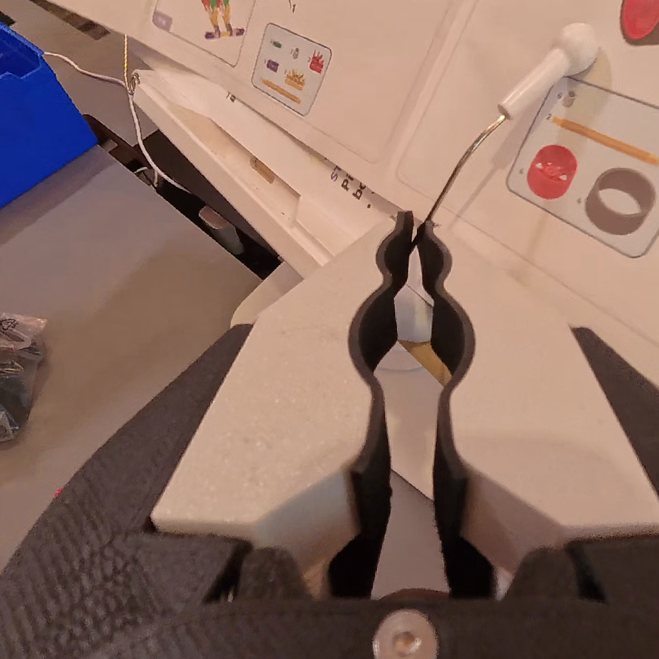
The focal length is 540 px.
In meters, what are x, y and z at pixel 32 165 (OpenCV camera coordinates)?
(-0.288, -0.170, 0.572)

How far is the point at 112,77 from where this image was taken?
664 mm

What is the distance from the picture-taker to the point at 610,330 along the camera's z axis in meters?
0.115

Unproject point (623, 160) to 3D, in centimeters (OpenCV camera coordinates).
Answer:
(6.7, -3.9, 10.9)

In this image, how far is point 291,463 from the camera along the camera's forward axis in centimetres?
7.4

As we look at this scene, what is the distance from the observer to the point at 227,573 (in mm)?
65

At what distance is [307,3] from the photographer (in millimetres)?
183

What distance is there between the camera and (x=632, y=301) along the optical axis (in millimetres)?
110

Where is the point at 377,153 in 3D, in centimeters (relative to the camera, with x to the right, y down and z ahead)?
(1.6, -5.8, 16.6)

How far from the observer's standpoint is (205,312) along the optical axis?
424 mm

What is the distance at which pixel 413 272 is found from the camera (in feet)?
0.500

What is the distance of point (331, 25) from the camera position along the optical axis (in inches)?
6.91
